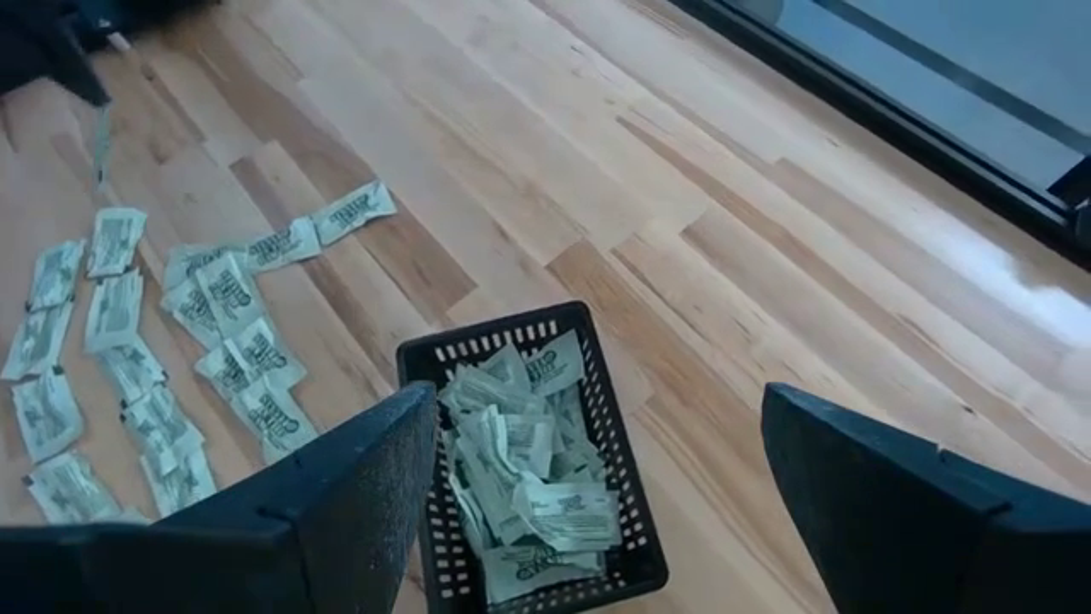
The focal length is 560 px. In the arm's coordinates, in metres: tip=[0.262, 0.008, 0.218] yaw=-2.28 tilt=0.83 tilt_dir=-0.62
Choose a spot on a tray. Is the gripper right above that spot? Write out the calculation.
Tray: at (607, 452)
Spot straight below the gripper: (613, 517)
Offset right in the picture ≈ -0.002 m
Offset up in the picture ≈ 0.033 m
Picture right, in the arm's axes = (cos(yaw), sin(yaw)) = (cos(-2.28), sin(-2.28)) = (-0.651, -0.759)
Picture up, in the arm's axes = (-sin(yaw), cos(yaw)) = (0.759, -0.651)
Move = offset right * picture right + offset up * picture up = -0.002 * (-0.651, -0.759) + 0.033 * (0.759, -0.651) = (0.026, -0.020) m
Goal = tip + move = (0.262, 0.008) + (0.026, -0.020) = (0.288, -0.012) m
Length of the move = sqrt(0.026^2 + (-0.020)^2) = 0.033 m
Lined up (within 0.02 m)? 0.033 >= 0.02, so no
